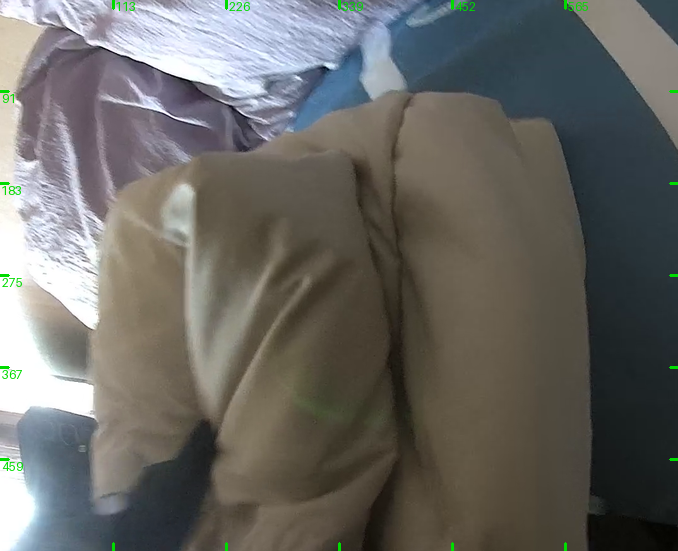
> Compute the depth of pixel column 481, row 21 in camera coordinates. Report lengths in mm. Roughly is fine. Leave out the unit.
166
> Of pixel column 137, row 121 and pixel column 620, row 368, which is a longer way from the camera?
pixel column 137, row 121
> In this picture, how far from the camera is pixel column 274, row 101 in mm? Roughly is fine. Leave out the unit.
325
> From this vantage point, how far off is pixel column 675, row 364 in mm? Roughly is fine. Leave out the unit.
75
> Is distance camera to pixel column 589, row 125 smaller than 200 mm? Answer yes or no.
Yes.
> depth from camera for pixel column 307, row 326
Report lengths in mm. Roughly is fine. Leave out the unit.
79
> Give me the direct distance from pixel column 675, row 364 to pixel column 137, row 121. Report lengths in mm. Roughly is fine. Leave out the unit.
433
